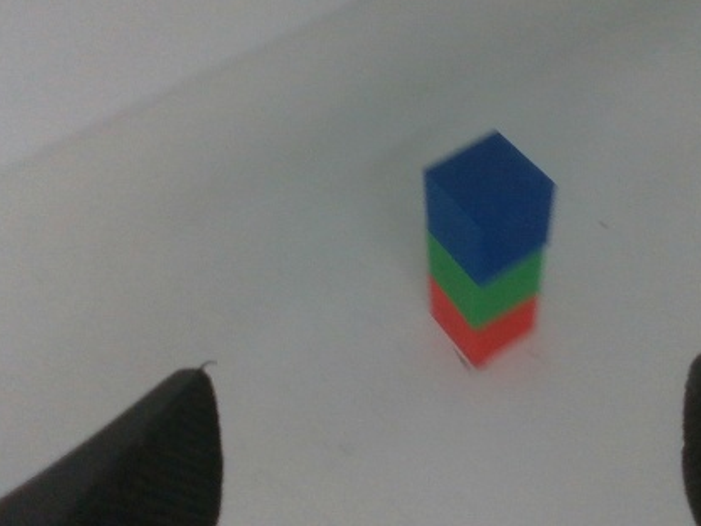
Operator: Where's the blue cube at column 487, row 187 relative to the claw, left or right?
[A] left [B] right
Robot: [B]
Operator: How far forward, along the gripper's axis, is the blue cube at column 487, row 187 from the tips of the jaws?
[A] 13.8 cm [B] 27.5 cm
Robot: [B]
